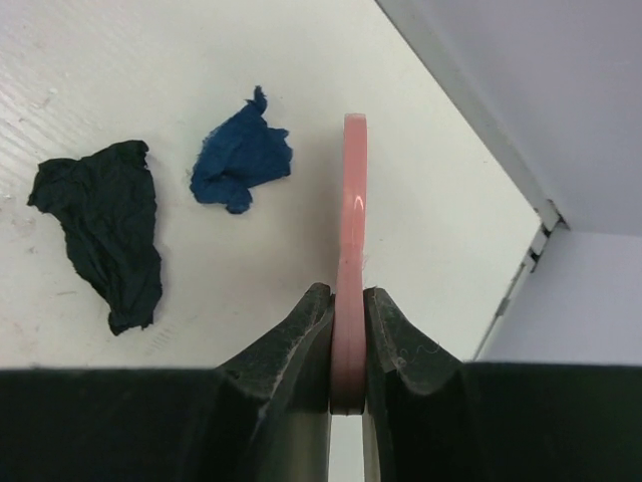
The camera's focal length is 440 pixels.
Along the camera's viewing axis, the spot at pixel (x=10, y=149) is eight inches out.
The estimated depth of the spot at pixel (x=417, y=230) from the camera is thirteen inches.
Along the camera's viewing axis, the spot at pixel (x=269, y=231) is ten inches out.
